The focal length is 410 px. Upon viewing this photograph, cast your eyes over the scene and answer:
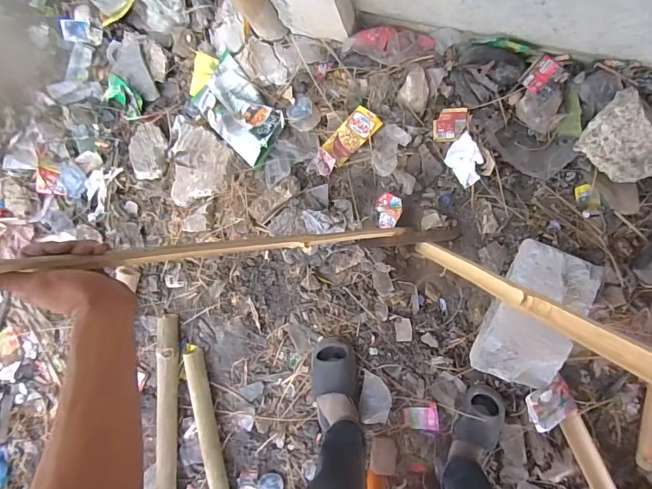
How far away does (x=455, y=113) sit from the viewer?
1016 mm

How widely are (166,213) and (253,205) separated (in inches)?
11.43

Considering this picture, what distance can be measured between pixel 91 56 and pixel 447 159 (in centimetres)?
106.4

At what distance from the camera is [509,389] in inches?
41.96

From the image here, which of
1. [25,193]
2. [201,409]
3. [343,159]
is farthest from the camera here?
[25,193]

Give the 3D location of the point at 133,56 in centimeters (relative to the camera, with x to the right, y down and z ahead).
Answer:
(-53.4, -53.2, 122.9)

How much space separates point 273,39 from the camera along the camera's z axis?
1111 mm

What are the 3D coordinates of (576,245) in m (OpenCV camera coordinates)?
(0.635, 0.002, 0.963)

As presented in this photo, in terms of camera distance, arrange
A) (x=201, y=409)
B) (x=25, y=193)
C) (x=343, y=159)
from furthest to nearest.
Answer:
1. (x=25, y=193)
2. (x=201, y=409)
3. (x=343, y=159)

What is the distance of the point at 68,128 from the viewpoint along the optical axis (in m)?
1.292

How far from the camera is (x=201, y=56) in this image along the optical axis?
1.173 m

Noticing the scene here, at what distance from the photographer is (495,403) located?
1040 mm

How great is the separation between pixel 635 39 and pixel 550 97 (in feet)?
0.642

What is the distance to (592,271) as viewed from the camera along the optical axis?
36.49 inches

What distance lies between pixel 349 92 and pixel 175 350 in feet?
2.846

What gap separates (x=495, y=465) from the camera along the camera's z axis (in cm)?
106.4

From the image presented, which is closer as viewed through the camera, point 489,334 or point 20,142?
point 489,334

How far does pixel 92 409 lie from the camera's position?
1.315ft

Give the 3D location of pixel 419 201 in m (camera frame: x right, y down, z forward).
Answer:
(0.252, -0.114, 1.065)

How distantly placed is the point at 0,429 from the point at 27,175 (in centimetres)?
76.8

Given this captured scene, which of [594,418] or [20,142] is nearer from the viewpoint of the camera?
[594,418]

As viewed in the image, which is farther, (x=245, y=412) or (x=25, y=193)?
(x=25, y=193)

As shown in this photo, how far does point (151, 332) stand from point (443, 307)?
84.1 cm
